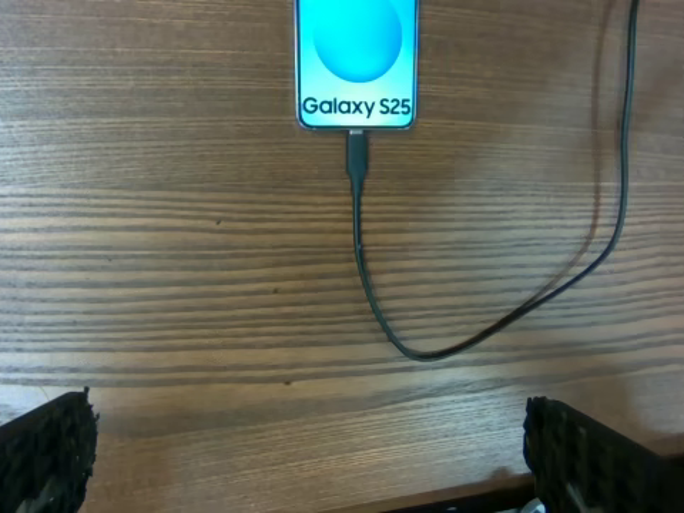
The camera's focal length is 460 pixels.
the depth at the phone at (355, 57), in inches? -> 10.1 inches
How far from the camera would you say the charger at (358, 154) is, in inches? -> 10.7 inches
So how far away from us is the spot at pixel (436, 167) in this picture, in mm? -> 291 millimeters
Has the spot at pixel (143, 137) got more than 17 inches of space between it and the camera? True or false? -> False
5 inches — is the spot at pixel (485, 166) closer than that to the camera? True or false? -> False
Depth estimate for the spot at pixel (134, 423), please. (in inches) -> 10.7 inches
